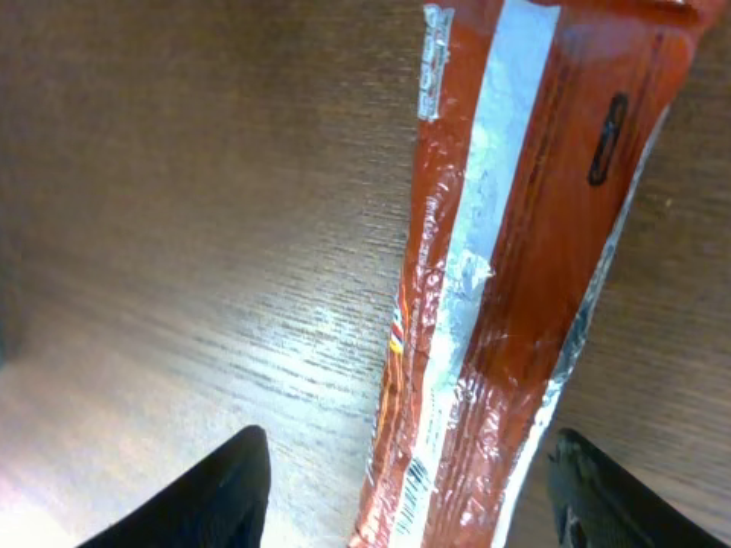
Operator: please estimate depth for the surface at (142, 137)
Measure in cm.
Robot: Somewhere near 19 centimetres.
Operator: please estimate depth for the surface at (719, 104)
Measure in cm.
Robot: Somewhere near 9 centimetres.
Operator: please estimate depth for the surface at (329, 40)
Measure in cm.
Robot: Somewhere near 13 centimetres.
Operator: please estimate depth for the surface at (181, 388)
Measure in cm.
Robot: Somewhere near 23 centimetres.
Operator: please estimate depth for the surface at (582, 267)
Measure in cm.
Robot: Somewhere near 8 centimetres.
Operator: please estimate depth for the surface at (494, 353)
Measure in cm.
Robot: Somewhere near 10 centimetres.
